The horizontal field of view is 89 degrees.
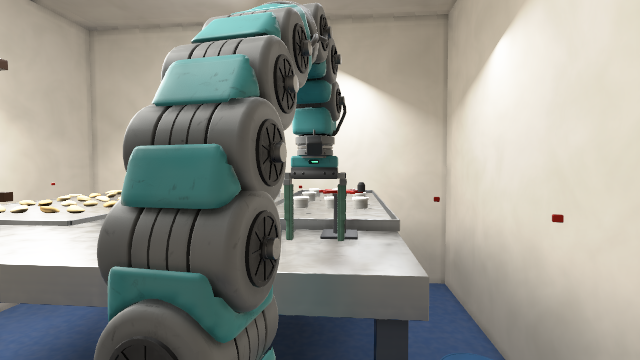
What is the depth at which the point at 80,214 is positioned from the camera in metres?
1.232

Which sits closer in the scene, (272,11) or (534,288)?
(272,11)

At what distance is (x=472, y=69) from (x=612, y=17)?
118.4 cm

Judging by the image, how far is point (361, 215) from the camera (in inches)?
46.89

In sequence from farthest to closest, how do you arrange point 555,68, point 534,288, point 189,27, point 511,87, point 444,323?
point 189,27 → point 444,323 → point 511,87 → point 534,288 → point 555,68

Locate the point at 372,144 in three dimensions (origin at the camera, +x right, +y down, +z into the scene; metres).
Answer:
(0.449, -0.303, 2.788)

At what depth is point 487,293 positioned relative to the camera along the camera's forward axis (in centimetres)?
190.2

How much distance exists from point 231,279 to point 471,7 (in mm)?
2540

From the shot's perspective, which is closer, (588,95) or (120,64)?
(588,95)

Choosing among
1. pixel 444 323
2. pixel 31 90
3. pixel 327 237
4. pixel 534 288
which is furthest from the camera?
pixel 31 90

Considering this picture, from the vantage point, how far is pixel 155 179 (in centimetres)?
21.7

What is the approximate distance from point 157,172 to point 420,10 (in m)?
2.913

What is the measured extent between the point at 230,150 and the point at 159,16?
3.119 m

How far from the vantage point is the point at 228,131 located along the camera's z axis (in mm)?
215

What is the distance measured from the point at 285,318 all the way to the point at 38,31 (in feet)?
9.377

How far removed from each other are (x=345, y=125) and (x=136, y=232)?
2.663m

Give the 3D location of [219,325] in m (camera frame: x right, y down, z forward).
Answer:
(-0.061, 0.088, 0.198)

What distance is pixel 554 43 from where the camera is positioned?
1274 mm

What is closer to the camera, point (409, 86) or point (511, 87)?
point (511, 87)

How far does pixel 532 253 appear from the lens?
1.427 meters

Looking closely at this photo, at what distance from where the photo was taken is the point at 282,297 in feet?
1.960

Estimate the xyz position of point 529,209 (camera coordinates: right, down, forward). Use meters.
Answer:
(0.933, 0.131, 1.452)

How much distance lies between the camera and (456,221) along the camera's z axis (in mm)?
2470
